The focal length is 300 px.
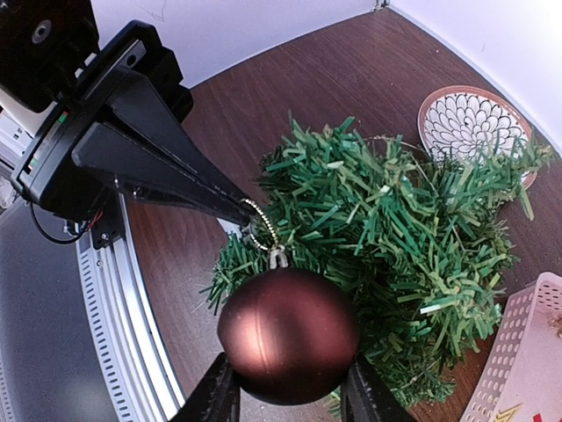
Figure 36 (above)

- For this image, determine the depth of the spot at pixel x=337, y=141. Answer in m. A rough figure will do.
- The spot at pixel x=337, y=141 sits about 0.10 m away.
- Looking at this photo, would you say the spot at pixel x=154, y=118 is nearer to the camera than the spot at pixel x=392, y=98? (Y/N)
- Y
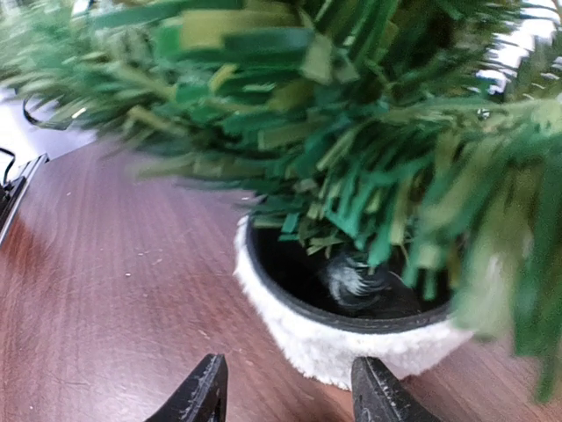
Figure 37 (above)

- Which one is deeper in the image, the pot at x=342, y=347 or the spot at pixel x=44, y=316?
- The spot at pixel x=44, y=316 is further away.
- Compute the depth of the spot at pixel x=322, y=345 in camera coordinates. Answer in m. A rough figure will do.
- Approximately 0.09 m.
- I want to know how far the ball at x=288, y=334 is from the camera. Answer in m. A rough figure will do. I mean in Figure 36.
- It's roughly 0.08 m from the lens.
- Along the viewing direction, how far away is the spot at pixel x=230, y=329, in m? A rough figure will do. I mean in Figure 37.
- Around 0.15 m.
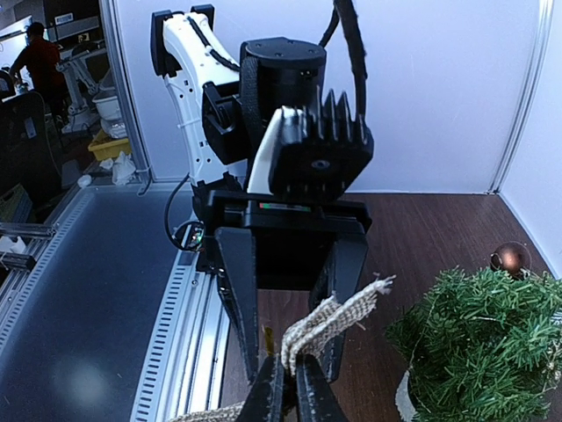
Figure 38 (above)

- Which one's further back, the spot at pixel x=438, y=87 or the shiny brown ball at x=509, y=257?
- The spot at pixel x=438, y=87 lies farther out.
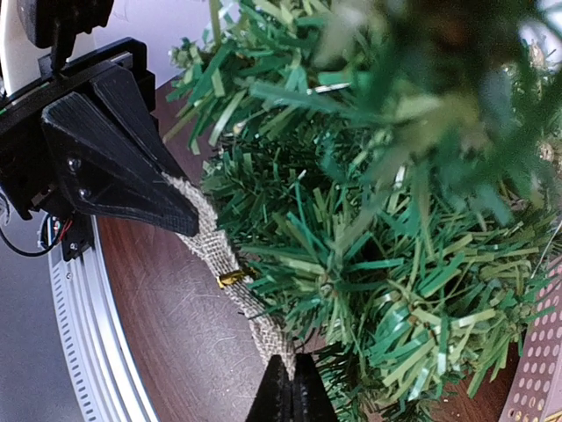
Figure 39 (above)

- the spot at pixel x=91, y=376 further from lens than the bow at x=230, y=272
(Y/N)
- Y
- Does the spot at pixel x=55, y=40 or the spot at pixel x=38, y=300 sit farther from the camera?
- Farther: the spot at pixel x=38, y=300
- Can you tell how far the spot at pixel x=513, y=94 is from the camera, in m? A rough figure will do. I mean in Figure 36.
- Looks like 0.43 m.
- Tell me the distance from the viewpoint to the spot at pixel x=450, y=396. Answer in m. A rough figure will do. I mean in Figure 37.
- The spot at pixel x=450, y=396 sits about 0.11 m away.
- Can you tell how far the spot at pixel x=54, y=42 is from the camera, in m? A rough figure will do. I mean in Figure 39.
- 0.07 m.
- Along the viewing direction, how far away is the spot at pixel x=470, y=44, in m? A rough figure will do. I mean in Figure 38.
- Roughly 0.52 m.
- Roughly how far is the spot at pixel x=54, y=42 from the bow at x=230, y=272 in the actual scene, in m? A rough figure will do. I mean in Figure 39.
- Looks like 0.11 m.
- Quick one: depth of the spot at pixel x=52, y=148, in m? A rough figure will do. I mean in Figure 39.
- 0.10 m or so.
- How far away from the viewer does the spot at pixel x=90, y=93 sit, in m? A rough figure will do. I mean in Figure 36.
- Estimated at 0.11 m.
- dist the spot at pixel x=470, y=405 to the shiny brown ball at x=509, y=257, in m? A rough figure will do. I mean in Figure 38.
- roughly 0.16 m
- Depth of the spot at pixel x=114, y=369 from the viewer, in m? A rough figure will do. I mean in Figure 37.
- About 0.13 m from the camera.
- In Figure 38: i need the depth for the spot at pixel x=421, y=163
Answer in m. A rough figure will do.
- 0.73 m from the camera.
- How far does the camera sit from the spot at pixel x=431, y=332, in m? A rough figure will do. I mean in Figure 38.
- It's about 0.23 m away.
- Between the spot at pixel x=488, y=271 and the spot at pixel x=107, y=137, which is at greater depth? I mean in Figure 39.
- It's the spot at pixel x=107, y=137.
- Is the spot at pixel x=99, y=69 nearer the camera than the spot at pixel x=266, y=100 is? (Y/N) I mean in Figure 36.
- Y
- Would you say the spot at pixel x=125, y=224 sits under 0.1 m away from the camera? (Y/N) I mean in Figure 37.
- N
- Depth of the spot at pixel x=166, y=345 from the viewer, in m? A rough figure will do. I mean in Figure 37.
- 0.15 m from the camera.
